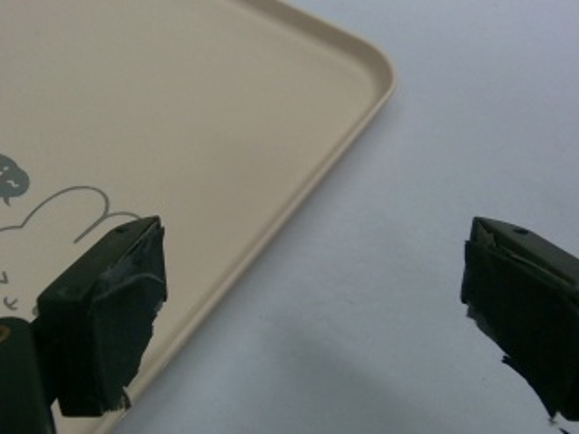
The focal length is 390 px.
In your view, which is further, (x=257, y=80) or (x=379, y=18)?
(x=379, y=18)

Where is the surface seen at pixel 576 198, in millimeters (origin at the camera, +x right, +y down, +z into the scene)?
(144, -10, 199)

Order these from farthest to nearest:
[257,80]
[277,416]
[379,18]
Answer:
[379,18]
[257,80]
[277,416]

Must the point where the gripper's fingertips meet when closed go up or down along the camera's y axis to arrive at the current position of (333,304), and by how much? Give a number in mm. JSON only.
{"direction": "down", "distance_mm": 29}

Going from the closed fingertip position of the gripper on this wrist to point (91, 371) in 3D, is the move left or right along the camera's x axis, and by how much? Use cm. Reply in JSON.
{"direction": "left", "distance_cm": 4.0}

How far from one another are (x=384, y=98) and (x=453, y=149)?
0.147 feet

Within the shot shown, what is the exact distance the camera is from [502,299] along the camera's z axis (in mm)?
82

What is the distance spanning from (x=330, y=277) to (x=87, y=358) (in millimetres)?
110

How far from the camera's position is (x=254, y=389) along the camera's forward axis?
0.139 m

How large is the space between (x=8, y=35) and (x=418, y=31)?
9.79 inches

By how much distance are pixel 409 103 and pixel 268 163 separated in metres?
0.093

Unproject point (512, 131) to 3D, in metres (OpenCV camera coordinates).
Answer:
(0.123, -0.048, 0.219)

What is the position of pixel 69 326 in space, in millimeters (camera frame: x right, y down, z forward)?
(-37, 18, 65)

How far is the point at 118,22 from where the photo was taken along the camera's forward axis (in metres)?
0.231

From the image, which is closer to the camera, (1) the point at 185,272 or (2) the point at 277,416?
(2) the point at 277,416

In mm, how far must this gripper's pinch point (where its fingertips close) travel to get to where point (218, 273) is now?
59

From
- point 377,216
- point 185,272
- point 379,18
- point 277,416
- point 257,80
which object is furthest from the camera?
point 379,18

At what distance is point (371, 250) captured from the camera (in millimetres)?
172

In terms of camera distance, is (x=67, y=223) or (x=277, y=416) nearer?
(x=277, y=416)

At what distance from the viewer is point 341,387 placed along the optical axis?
0.142m

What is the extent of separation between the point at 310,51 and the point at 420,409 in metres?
0.194

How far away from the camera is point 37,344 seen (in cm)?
6.4

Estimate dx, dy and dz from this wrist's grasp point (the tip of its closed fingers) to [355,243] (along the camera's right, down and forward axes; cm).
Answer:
(2.3, 0.5, 6.0)

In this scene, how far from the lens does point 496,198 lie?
194 mm

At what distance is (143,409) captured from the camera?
13.1 cm

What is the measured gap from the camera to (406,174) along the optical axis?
0.195 meters
